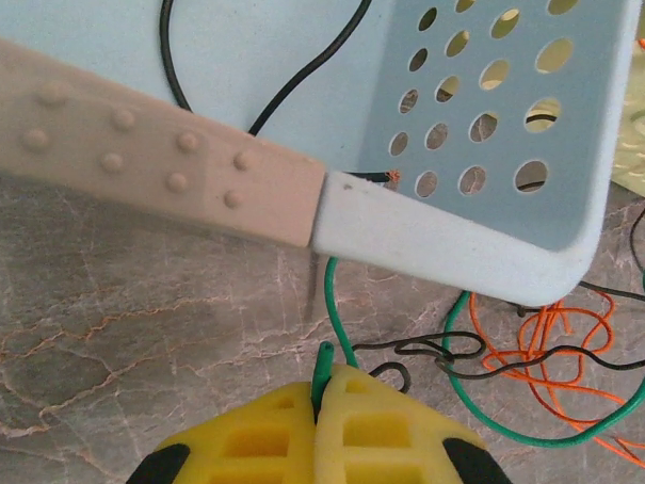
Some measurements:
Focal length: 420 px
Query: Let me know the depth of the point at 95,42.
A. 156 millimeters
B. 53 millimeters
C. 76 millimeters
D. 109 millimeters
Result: D
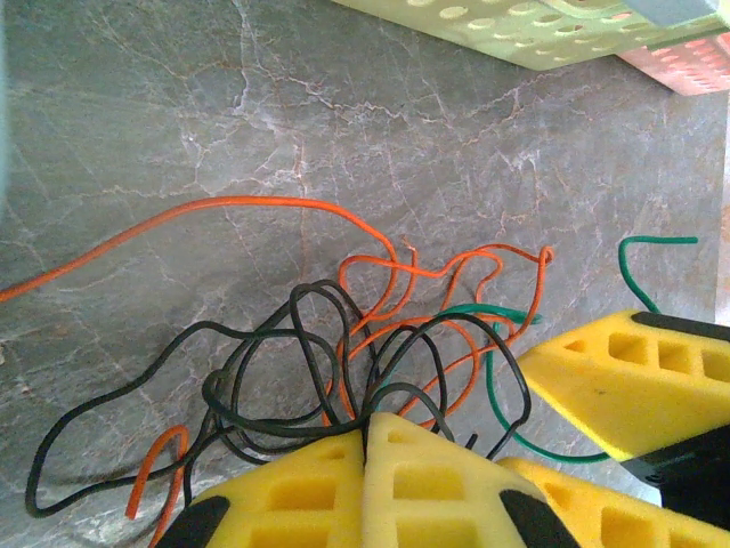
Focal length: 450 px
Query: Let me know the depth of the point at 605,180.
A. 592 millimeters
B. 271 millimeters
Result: B
